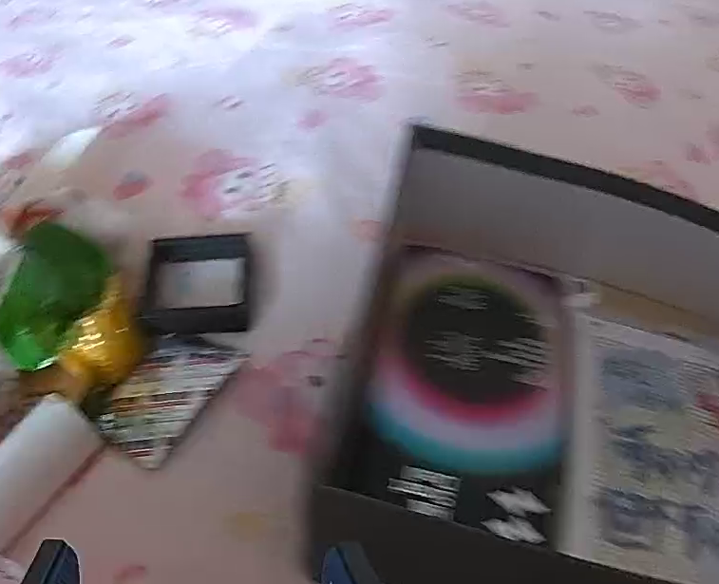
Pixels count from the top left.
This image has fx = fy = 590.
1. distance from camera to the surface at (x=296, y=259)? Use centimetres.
38.2 centimetres.
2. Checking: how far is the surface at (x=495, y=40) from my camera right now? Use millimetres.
639 millimetres.
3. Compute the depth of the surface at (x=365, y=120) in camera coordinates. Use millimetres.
498 millimetres.
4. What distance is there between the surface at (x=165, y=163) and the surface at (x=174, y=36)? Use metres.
0.264 metres.
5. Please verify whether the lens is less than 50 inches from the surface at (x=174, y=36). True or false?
True.
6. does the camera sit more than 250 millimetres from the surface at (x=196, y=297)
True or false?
True.
